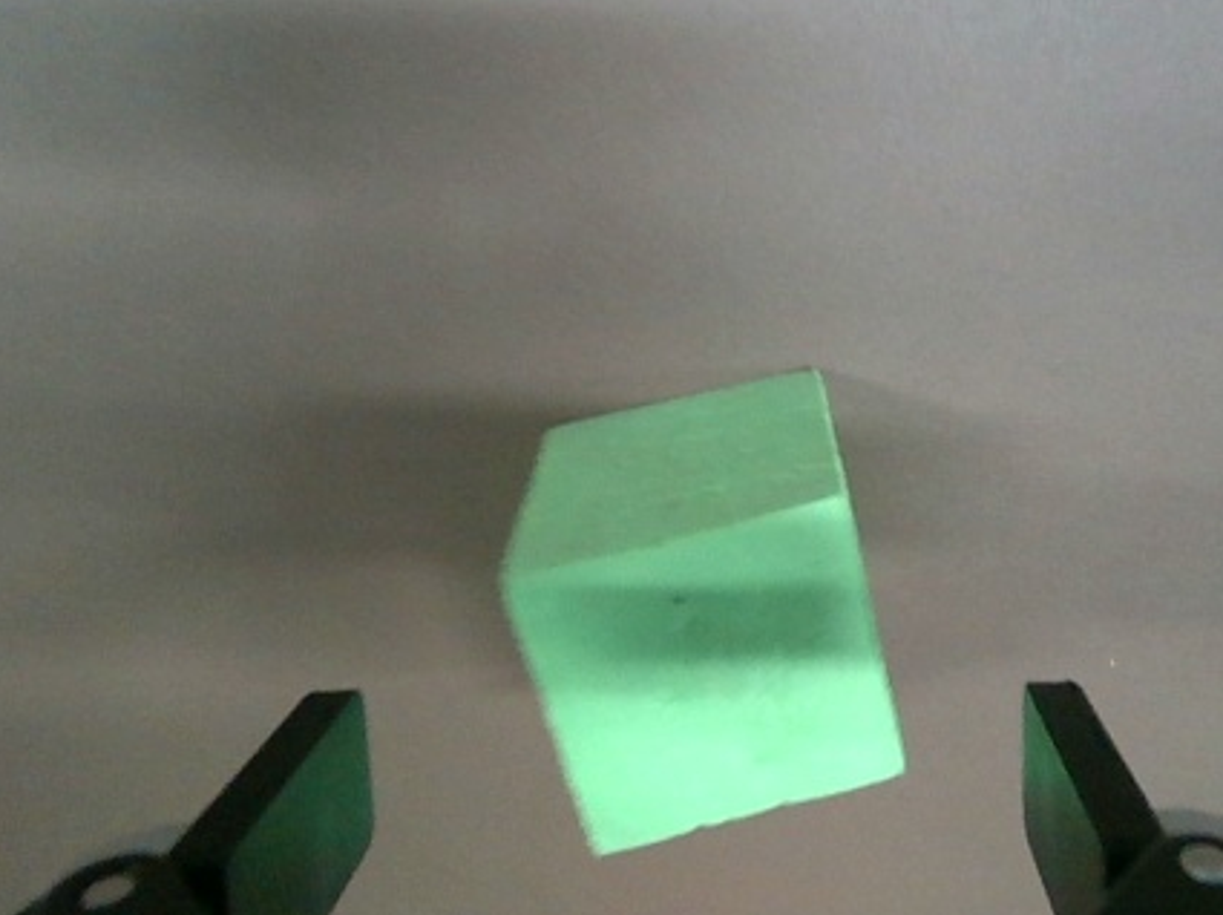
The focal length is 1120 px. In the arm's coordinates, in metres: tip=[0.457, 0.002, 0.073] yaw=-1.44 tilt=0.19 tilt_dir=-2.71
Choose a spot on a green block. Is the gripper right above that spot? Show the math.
Green block: pixel (686, 579)
Spot straight below the gripper: (697, 590)
Gap right in the image ~ -0.003 m
Gap up in the image ~ 0.002 m
Image right, in the arm's axes = (cos(yaw), sin(yaw)) = (cos(-1.44), sin(-1.44)) = (0.130, -0.991)
Image up, in the arm's axes = (-sin(yaw), cos(yaw)) = (0.991, 0.130)
Move = gap right * image right + gap up * image up = -0.003 * (0.130, -0.991) + 0.002 * (0.991, 0.130) = (0.002, 0.003) m
New position = tip + move = (0.457, 0.002) + (0.002, 0.003) = (0.459, 0.005) m
Distance to move = sqrt(0.002**2 + 0.003**2) = 0.004 m
Lined up (within 0.02 m)? 0.004 < 0.02, so yes
